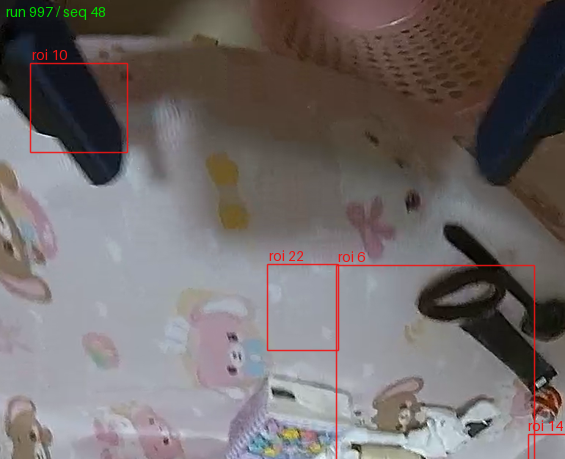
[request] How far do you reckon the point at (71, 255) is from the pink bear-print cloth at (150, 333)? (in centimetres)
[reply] 6.0
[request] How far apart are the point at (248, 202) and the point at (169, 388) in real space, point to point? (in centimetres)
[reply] 14.3
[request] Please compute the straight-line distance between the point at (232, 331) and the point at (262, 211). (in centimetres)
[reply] 7.5
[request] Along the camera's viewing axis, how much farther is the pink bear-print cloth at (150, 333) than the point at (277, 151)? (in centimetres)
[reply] 6.0
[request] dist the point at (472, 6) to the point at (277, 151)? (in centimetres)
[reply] 38.6
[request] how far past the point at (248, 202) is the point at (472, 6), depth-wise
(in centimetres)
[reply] 23.9
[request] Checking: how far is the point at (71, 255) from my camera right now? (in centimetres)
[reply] 18.5
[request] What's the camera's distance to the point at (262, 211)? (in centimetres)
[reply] 17.3
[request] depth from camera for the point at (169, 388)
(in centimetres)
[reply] 25.1
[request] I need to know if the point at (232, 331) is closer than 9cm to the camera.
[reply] No
